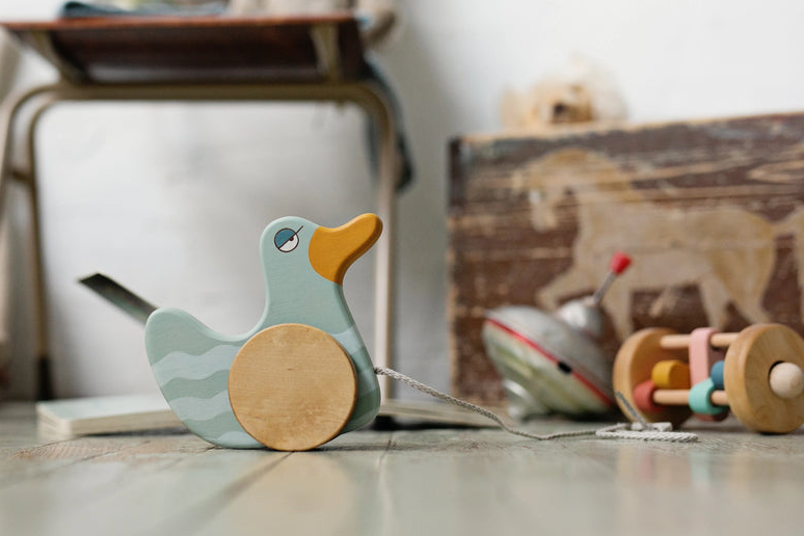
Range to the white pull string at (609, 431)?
91.5 cm
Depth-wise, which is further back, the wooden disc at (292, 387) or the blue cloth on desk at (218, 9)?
the blue cloth on desk
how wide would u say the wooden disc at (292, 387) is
7.6 cm
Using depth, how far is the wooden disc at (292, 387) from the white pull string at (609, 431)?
24.8 cm
